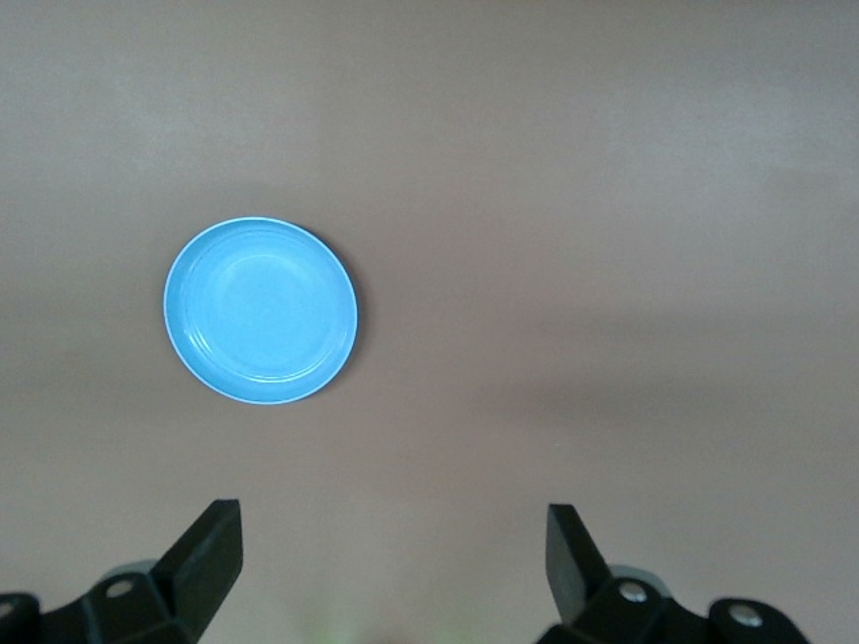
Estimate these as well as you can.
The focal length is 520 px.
How far forward along the tool axis does the plate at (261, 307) sit relative to the gripper's fingertips? -> 39.6 cm.
What's the planar correction from the current tool axis to the plate? -> Left 16.8 cm and up 3.2 cm.
